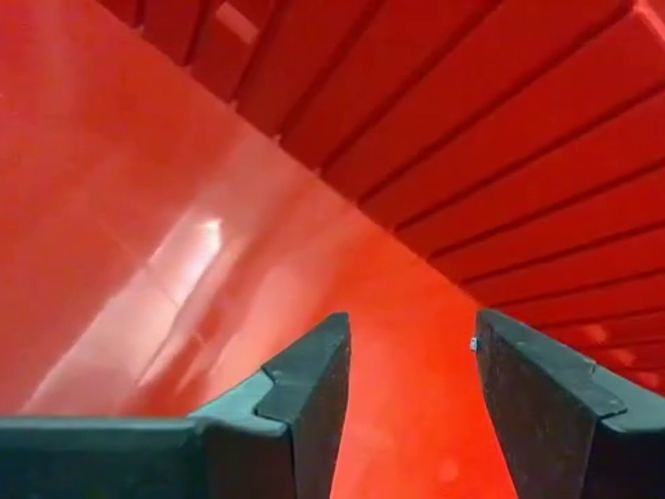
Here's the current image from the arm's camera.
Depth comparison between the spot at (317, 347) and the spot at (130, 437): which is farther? the spot at (317, 347)
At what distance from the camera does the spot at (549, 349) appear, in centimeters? 7.7 centimeters
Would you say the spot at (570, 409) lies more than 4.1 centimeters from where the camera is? yes
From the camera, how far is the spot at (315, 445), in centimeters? 6.8 centimeters
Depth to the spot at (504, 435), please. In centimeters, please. 8.4 centimeters
